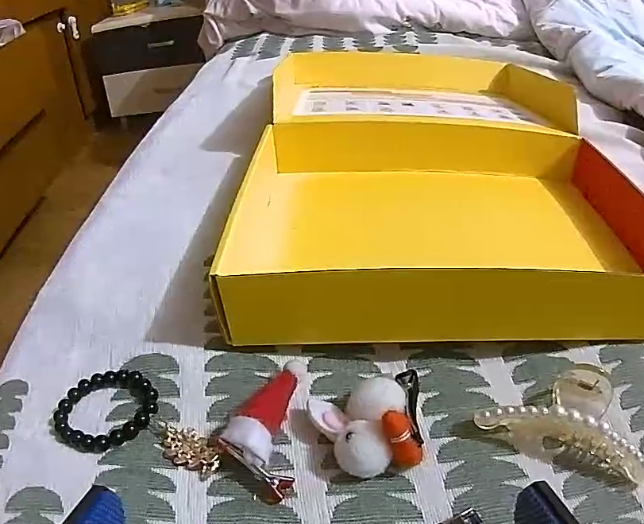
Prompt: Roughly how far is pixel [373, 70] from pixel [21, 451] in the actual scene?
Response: 642 mm

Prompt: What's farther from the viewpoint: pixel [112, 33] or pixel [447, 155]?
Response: pixel [112, 33]

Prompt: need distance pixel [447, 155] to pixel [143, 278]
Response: 315 mm

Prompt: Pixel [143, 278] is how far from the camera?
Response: 363 mm

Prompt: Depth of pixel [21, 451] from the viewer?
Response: 246 mm

